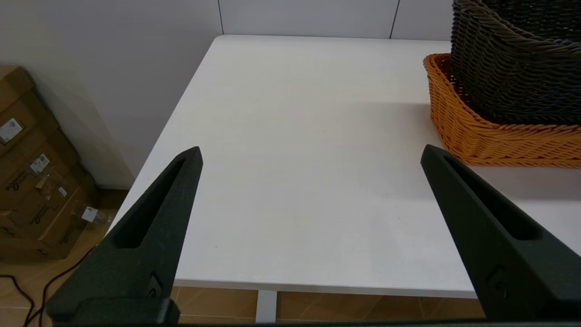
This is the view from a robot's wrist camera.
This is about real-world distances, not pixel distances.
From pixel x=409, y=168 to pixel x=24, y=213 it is 106.8 cm.
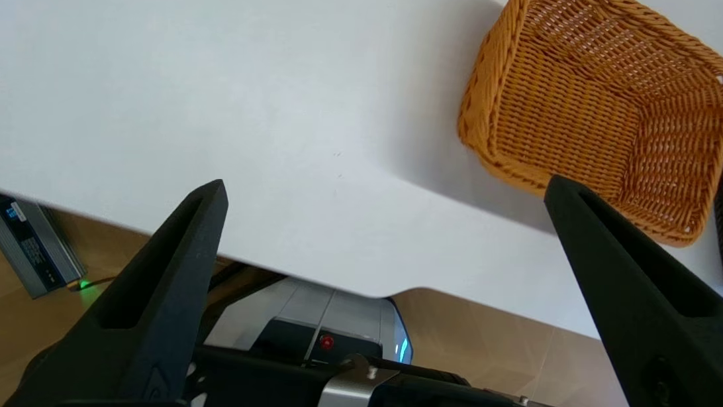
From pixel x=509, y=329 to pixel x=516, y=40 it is 89.6 cm.
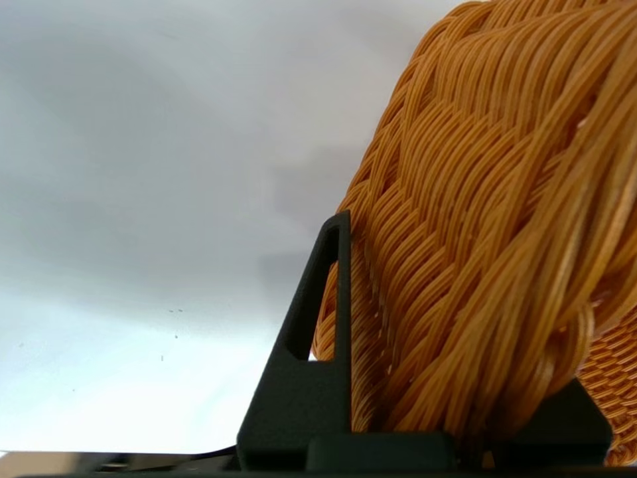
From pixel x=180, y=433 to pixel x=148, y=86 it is 22.4 cm.
